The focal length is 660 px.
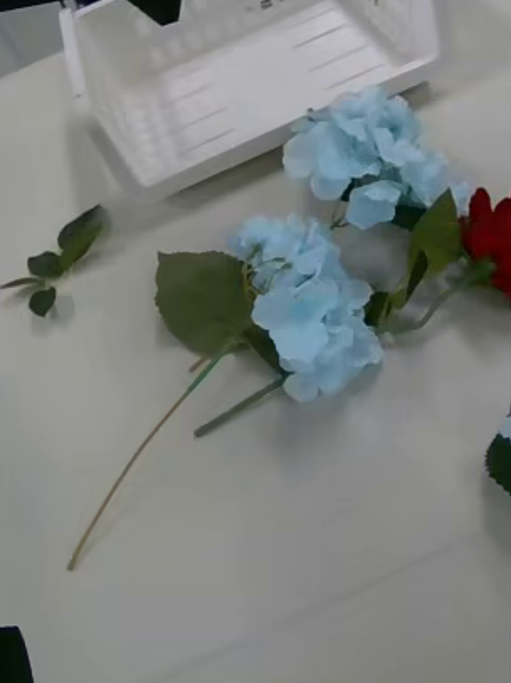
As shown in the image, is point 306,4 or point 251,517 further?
point 306,4

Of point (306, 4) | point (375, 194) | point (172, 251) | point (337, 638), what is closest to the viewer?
point (337, 638)

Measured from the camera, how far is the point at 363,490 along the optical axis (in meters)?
0.448

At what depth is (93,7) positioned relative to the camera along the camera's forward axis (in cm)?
76.6

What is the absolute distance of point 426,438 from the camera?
454mm

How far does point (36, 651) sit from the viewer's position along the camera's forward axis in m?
0.460

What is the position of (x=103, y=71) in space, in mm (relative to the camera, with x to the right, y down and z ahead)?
(-180, -321, 786)

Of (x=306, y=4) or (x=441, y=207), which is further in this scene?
(x=306, y=4)

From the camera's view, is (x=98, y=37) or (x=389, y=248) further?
(x=98, y=37)

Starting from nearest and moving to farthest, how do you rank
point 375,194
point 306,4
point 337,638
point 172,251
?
1. point 337,638
2. point 375,194
3. point 172,251
4. point 306,4

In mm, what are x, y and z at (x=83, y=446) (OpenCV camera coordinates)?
(-138, 84, 547)

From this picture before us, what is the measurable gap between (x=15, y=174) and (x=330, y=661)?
673 mm

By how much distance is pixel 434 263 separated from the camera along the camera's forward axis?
0.497 meters

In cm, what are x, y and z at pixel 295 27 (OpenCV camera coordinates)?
(4.9, -39.2, 80.9)

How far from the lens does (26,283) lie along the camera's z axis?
68.4 centimetres

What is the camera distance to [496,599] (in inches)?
15.08

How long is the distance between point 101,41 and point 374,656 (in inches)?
28.50

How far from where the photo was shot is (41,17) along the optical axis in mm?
2267

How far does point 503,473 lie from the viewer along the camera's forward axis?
1.284 ft

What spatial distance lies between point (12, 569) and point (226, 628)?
6.99 inches

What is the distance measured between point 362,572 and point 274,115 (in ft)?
1.628

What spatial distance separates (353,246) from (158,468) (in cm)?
24.9

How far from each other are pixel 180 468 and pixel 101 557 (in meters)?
0.082
